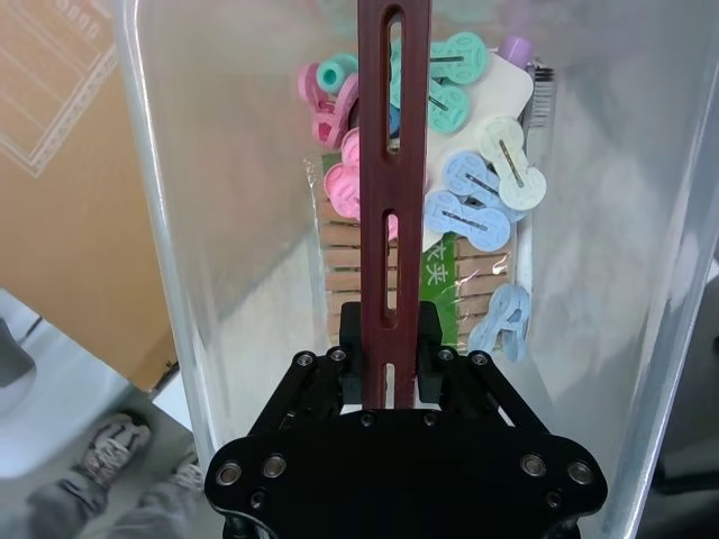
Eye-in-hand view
**What is the true 3D distance from the spot at pixel (100, 375) to the spot at pixel (79, 193)? In centimeters, please. Round it. Say it as you would aloud.**
forty-eight centimetres

**Which of the spot at pixel (715, 394) and the spot at pixel (79, 193) is at the greater distance from the camera?**
the spot at pixel (715, 394)

**Are the camera and the spot at pixel (73, 366) separated by more than 200 centimetres?**
nope

**Along the viewing direction, how far away is the spot at pixel (235, 496)? In centimeters, please. Round it. Say it as you would aloud.**
ten centimetres

**If I'm looking through this camera, how far away is the spot at pixel (100, 375)? In centimeters, please. Round it. Say it as you would aloud.**
seventy-nine centimetres

**Give the 3D distance separating the spot at pixel (21, 457) and the spot at pixel (715, 394). In centimeters, please. Round it. Say it as you would aloud.**
one hundred fifty-eight centimetres

**between the spot at pixel (170, 459) and the spot at pixel (21, 457) which is further from camera**
the spot at pixel (170, 459)

**Judging from the image, how far is the spot at pixel (170, 459) from the spot at pixel (235, 496)? In centimeters, please. Round it. Say it as you would aloud.**
one hundred twenty-four centimetres

